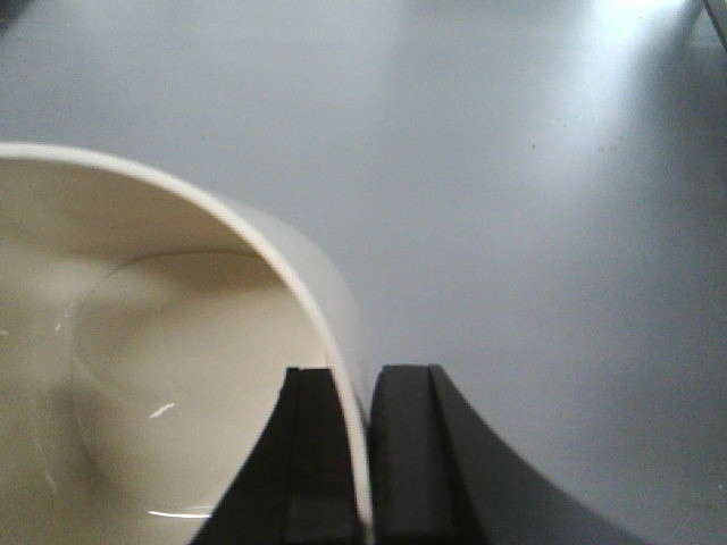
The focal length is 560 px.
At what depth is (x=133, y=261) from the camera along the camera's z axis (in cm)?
15.7

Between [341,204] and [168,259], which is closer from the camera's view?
[168,259]

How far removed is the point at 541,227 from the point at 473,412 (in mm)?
1346

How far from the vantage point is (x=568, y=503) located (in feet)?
0.260

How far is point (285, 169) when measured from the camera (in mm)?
1511

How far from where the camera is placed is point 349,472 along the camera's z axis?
85 mm

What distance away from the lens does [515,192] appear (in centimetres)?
145.3

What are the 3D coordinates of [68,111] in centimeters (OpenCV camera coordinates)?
(-69.8, -33.6, 134.3)

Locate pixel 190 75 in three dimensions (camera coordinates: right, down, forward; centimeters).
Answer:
(-52.3, -54.0, 171.0)

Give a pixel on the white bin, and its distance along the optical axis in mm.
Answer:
(159,340), 163 mm

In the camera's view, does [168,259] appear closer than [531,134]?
Yes

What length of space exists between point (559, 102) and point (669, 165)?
357mm

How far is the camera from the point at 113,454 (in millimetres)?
166

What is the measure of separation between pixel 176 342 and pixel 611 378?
115.0cm

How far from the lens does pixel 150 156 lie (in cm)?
153.4

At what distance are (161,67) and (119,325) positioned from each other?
1.851 metres

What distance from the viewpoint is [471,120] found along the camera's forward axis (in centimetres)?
162.5

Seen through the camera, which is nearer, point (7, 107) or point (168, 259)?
point (168, 259)
